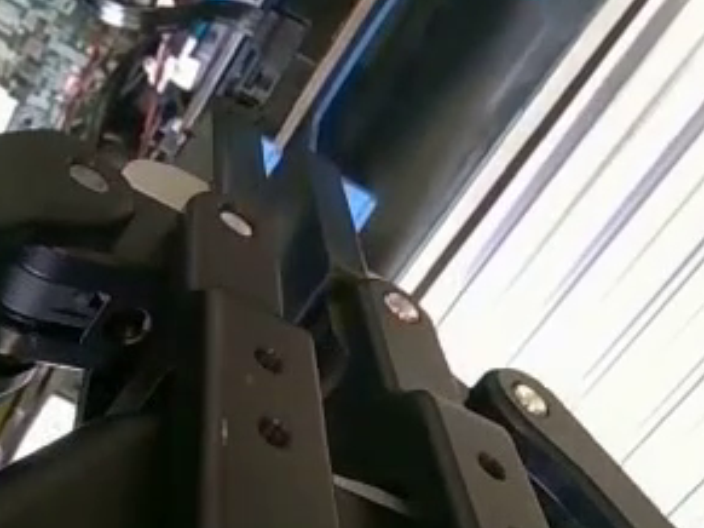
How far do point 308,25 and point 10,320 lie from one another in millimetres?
152

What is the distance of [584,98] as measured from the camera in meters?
0.410

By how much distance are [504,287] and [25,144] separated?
0.359 m

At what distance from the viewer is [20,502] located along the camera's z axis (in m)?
0.073

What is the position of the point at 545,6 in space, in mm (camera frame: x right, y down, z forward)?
(48, -65, 245)

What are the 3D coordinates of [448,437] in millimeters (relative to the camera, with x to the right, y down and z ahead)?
(9, 17, 97)

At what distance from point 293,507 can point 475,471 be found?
0.023 m

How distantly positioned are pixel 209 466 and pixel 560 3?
0.625 ft

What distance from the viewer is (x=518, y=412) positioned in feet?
0.386

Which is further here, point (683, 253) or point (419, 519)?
point (683, 253)

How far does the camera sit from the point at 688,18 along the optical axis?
39.2 cm

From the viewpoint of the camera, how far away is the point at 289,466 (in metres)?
0.081

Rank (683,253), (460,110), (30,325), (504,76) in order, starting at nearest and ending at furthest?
(30,325) < (504,76) < (460,110) < (683,253)

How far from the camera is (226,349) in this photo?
0.298ft

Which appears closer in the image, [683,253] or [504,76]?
[504,76]

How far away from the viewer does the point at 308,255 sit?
0.449 ft

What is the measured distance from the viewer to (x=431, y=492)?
92mm

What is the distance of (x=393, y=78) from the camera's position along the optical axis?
0.380 m

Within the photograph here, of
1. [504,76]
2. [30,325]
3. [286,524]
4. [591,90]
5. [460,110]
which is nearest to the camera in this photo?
[286,524]

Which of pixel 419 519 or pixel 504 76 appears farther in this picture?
pixel 504 76

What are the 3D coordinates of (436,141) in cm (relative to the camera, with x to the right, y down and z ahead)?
(2.5, -3.7, 29.2)

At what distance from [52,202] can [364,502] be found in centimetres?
4.6

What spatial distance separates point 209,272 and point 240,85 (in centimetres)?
14.6
